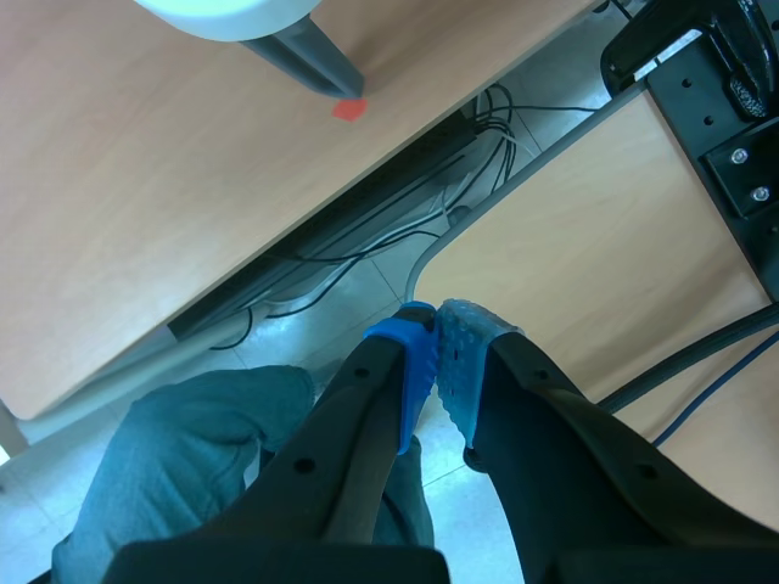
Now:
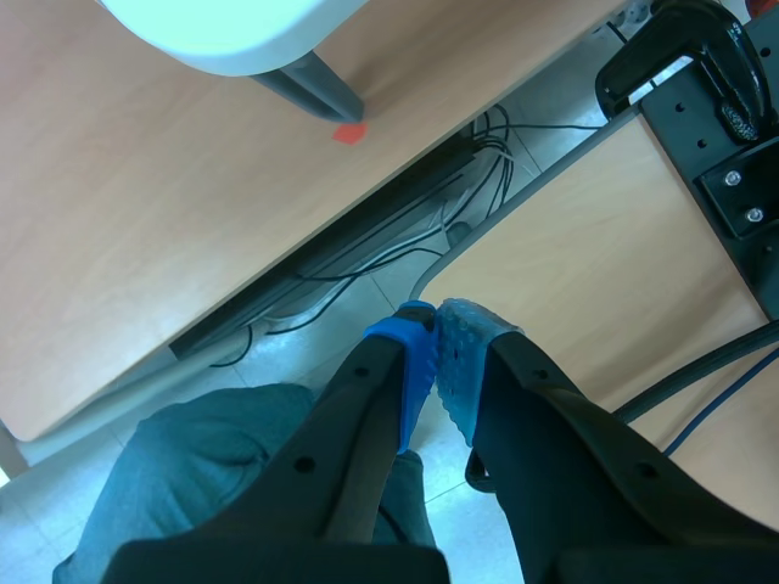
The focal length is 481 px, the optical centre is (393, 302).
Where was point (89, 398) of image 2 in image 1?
[88, 377]
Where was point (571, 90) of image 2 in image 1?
[575, 71]
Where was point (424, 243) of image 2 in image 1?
[425, 227]
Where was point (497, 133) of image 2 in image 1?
[500, 114]
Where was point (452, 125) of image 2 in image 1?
[453, 102]
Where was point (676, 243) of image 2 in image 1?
[679, 223]
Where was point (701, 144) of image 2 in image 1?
[708, 121]
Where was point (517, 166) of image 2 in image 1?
[520, 148]
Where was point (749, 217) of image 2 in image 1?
[755, 196]
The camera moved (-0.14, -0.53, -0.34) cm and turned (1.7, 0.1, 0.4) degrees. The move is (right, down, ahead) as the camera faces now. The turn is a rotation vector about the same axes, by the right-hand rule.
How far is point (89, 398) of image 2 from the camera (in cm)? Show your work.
Same point in image 1: (88, 377)
Lens distortion: small
Without the rotation = (88, 377) rotated by (-1.7, -0.1, -0.4) degrees = (86, 394)
Parallax in y = 394 - 398 = -4 px, too small to triangulate
Estimated depth ≈ 50.5 cm
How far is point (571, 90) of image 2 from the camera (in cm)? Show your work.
Same point in image 1: (575, 71)
Lens distortion: small
Without the rotation = (575, 71) rotated by (-1.7, -0.1, -0.4) degrees = (570, 87)
Parallax in y = 87 - 90 = -3 px, too small to triangulate
Estimated depth ≈ 102.3 cm
